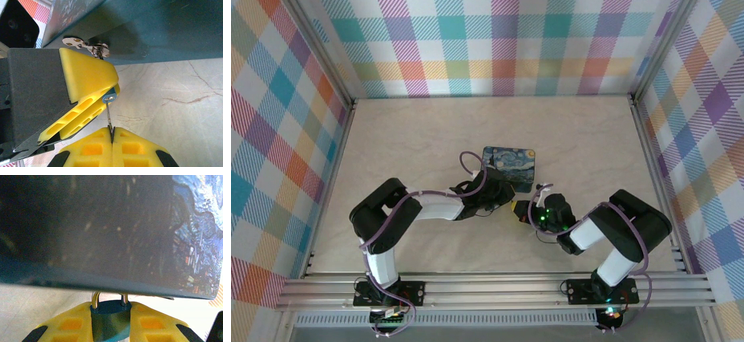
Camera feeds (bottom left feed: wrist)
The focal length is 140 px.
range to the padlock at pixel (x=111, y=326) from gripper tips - 0.014 m
